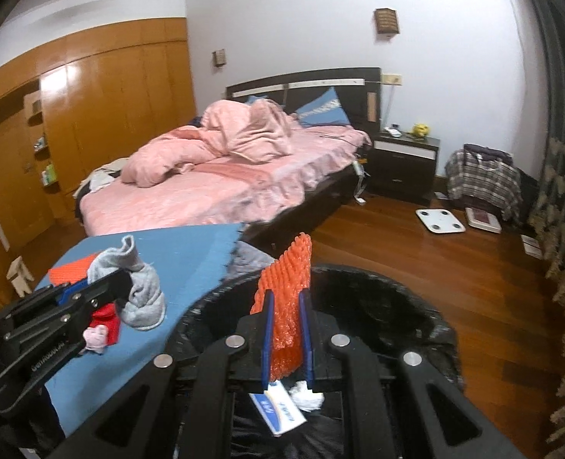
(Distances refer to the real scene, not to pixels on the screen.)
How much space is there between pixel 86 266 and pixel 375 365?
1.680 feet

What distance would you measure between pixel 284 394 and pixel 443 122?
2.02 meters

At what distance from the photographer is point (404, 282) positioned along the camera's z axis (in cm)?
96.0

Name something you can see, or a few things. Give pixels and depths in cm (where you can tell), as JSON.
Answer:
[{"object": "black-lined bin", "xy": [420, 319], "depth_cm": 24.9}, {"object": "white-blue packet", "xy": [278, 411], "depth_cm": 27.8}, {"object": "orange foam net", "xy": [286, 292]}]

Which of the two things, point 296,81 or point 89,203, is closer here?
point 89,203

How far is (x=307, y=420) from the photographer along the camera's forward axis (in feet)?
0.88

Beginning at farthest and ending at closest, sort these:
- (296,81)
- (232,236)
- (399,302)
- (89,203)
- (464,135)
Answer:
(296,81), (464,135), (89,203), (232,236), (399,302)

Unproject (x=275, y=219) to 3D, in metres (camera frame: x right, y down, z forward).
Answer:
(-0.031, -0.045, 1.046)

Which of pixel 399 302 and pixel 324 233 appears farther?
pixel 324 233

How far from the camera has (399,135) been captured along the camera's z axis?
1497mm

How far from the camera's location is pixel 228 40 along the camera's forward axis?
224.7 cm

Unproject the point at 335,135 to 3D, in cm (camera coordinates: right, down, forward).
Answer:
(38.3, -68.6, 158.9)

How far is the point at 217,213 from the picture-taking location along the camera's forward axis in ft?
2.74

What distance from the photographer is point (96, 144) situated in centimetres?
219.0

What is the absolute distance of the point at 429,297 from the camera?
0.85 m

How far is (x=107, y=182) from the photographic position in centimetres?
131.5

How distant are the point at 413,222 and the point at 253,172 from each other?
1.05 m

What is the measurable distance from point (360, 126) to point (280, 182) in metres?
1.23
